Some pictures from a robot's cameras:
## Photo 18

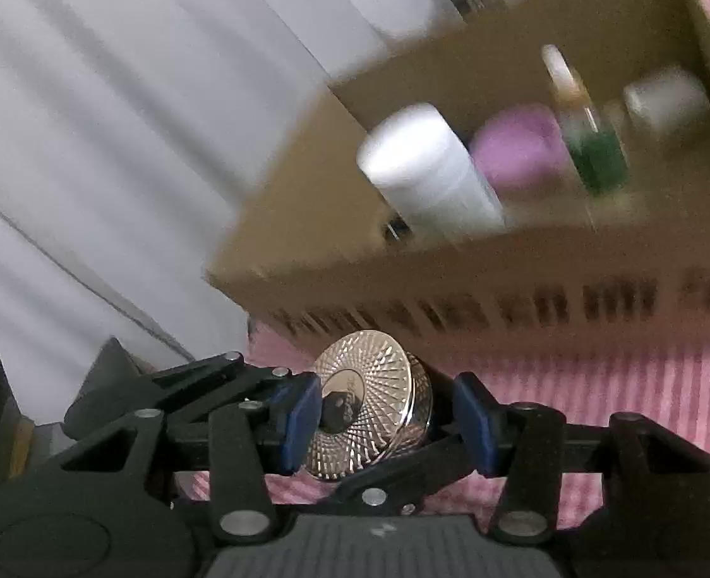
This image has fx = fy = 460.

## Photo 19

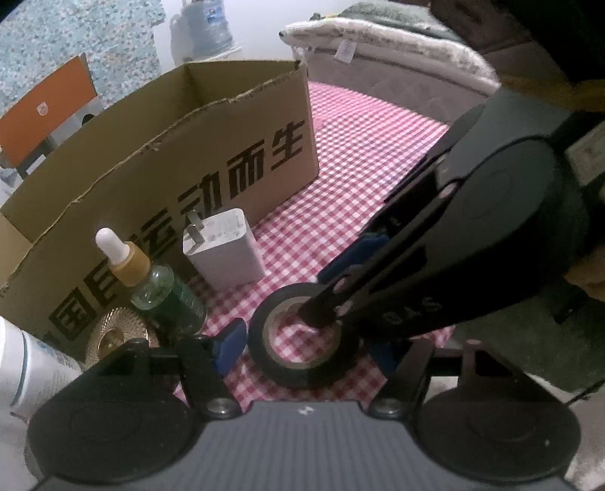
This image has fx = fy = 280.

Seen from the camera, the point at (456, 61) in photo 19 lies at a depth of 38.8 cm.
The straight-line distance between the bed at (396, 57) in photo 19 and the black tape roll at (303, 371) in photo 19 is 64.3 cm.
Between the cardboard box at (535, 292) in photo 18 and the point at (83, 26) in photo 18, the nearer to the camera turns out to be the cardboard box at (535, 292) in photo 18.
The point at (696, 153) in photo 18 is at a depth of 23.6 cm.
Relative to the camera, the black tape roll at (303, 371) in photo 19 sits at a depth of 14.7 cm.
